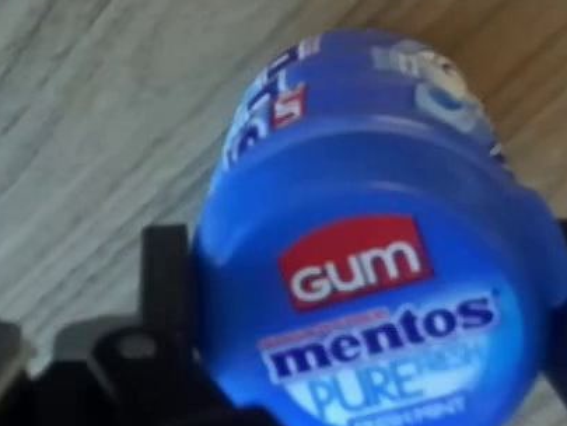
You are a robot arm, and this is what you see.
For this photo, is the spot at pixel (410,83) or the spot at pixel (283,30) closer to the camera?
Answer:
The spot at pixel (410,83)
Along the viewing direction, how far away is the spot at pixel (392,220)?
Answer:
6 inches
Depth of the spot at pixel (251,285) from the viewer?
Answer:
6 inches
